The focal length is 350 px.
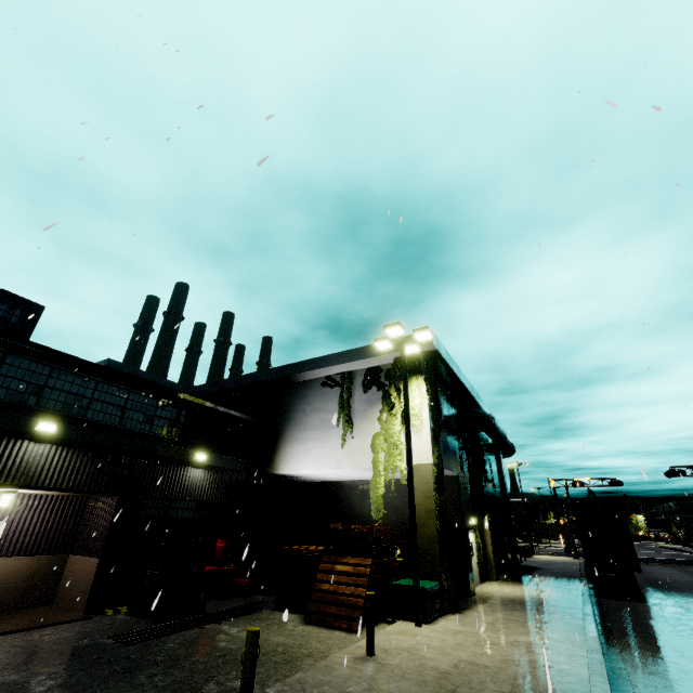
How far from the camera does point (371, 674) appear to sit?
7.01m

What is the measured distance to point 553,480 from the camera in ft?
156

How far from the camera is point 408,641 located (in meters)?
9.02

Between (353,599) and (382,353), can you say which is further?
(382,353)

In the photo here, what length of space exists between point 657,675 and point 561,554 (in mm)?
39598

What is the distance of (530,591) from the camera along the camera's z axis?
54.4ft

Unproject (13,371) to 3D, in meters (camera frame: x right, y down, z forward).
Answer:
(-10.39, 0.79, 10.81)

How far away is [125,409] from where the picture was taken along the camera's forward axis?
13.4 meters

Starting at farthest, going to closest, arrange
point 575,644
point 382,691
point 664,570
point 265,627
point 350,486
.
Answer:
point 664,570 > point 350,486 > point 265,627 > point 575,644 > point 382,691

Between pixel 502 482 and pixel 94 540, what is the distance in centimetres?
2884

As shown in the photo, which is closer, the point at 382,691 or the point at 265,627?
the point at 382,691

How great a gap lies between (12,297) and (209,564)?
13.4 m

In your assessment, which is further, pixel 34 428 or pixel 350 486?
pixel 350 486

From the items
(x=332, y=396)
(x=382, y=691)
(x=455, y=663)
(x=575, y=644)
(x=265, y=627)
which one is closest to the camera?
(x=382, y=691)

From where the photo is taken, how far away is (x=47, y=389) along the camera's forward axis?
451 inches

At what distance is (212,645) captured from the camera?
8.75 m

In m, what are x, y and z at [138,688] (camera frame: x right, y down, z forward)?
(-3.90, 6.39, 6.48)

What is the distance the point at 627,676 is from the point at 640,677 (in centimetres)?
48

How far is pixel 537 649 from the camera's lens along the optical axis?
8742 mm

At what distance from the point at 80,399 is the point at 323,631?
11054mm

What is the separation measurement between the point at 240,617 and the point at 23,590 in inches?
281

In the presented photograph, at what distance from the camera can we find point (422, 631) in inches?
389

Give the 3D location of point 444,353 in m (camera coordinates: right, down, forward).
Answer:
(4.80, 0.34, 16.98)
